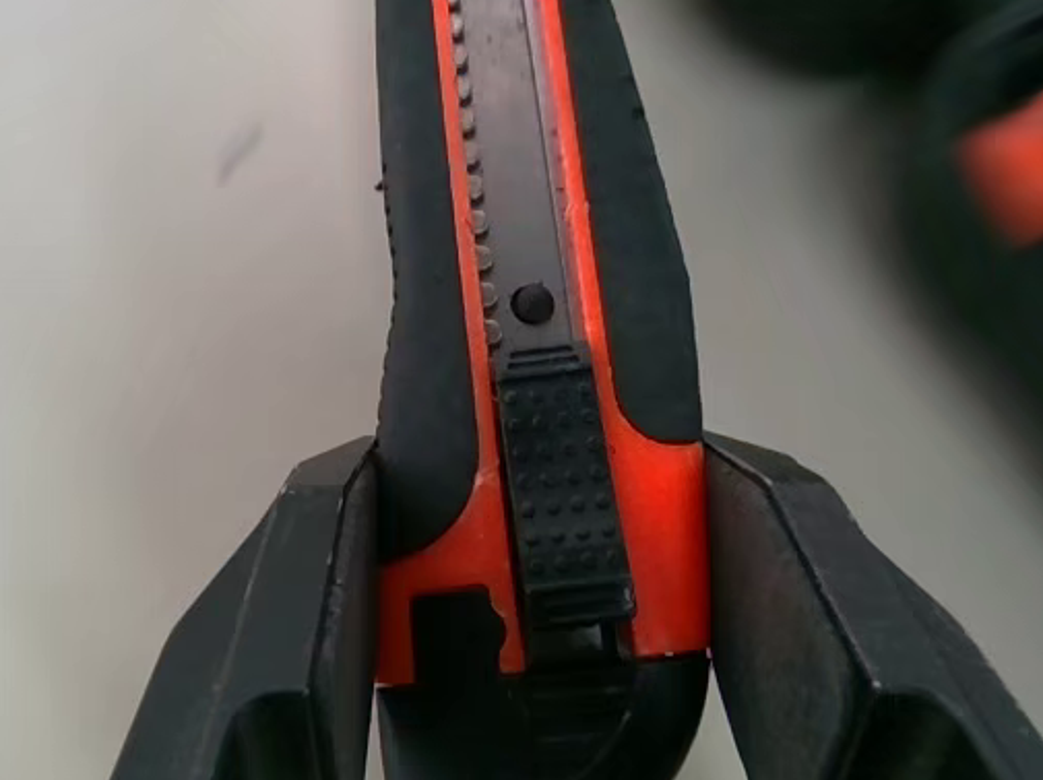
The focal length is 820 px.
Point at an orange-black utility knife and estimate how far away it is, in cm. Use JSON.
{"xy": [546, 595], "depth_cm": 8.5}
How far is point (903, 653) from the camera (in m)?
0.061
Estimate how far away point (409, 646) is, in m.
0.087
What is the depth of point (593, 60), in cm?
10.4
